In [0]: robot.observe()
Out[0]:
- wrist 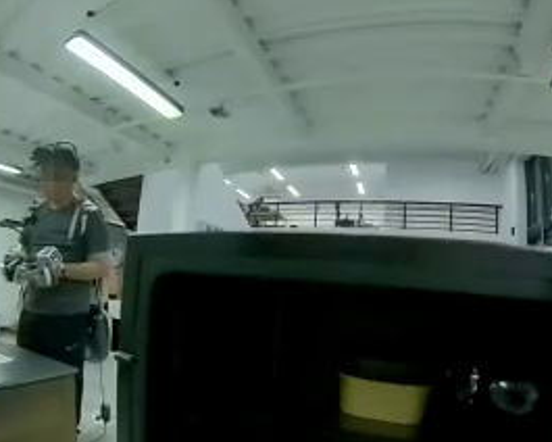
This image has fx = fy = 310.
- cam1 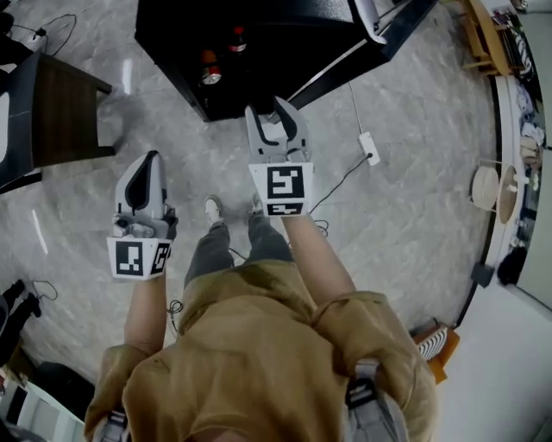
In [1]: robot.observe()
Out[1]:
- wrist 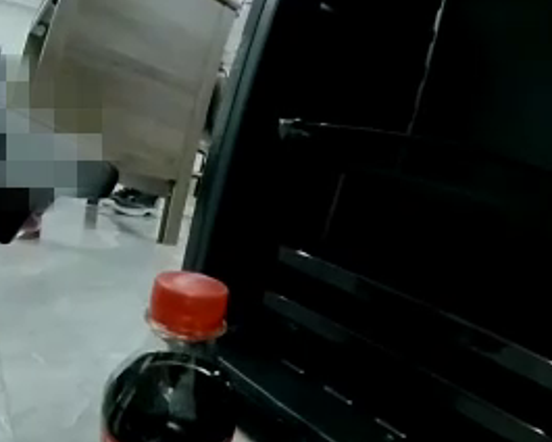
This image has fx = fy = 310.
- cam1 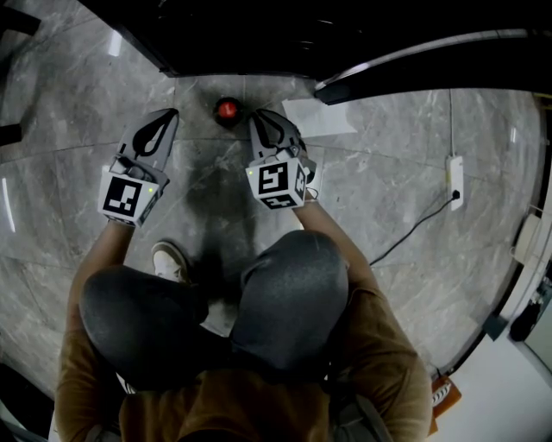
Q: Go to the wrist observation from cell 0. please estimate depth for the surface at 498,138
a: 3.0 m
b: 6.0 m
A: a
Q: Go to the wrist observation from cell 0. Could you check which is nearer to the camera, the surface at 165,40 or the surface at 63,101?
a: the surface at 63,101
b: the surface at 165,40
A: b
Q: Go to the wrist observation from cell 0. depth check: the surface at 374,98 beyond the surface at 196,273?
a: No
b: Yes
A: b
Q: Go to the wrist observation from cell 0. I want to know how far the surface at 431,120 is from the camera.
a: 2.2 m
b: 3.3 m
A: b
